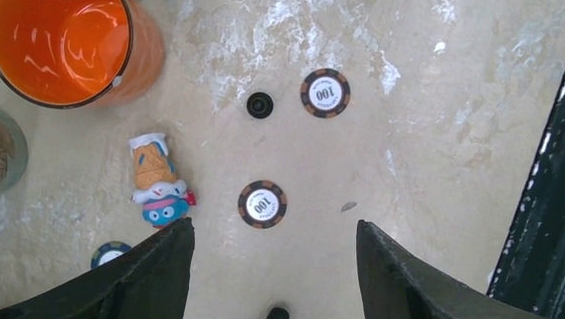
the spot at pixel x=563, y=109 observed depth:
346 mm
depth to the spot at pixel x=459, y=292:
84 mm
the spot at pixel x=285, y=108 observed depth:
347 mm
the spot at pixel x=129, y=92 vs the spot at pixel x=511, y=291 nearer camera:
the spot at pixel x=129, y=92
